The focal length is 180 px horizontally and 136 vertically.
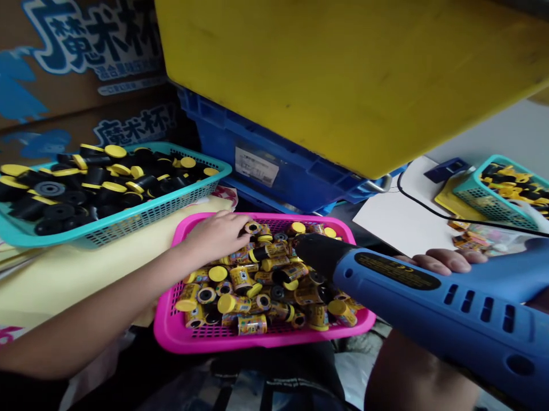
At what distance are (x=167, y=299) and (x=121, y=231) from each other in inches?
6.31

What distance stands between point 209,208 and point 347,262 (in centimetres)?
34.8

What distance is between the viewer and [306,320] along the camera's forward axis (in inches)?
11.83

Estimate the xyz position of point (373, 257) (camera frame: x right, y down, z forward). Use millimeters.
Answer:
(95, 67, 181)

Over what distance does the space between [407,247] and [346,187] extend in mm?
1489

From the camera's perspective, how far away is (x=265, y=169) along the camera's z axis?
1.240ft

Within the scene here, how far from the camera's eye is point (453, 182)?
27.71 inches

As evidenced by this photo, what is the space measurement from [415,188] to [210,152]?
0.724m

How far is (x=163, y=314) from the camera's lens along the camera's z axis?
24.2 cm

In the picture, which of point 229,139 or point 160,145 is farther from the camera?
point 160,145

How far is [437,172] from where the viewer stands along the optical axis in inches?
28.11

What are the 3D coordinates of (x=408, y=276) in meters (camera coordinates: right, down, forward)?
(0.107, 0.076, 0.154)

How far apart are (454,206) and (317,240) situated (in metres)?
0.703

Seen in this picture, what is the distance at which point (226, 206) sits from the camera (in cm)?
46.1

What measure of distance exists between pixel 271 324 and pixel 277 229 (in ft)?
0.736

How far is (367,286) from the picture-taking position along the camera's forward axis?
6.39 inches

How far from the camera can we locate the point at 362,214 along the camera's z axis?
56.17 inches

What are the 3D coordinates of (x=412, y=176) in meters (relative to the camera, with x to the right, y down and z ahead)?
(0.523, -0.149, 0.737)

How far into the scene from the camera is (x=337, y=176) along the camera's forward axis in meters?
0.282
